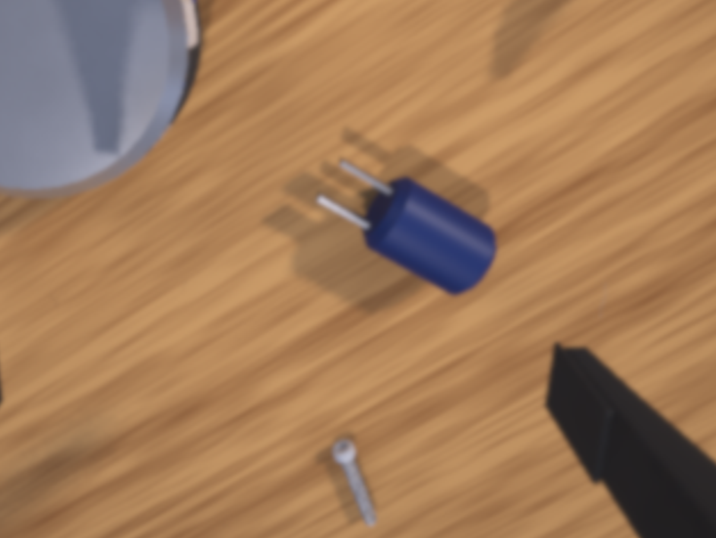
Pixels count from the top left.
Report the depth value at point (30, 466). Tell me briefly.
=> Estimated at 0.233 m.
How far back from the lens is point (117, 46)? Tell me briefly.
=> Roughly 0.140 m.
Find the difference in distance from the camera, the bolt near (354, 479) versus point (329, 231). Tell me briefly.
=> The gap is 0.037 m.
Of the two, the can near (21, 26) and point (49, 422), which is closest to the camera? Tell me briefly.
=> Pretty sure it's the can near (21, 26).
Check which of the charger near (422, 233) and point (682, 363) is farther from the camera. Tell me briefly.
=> The farther one is point (682, 363).
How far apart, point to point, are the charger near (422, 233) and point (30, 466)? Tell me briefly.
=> Around 0.170 m, point to point.
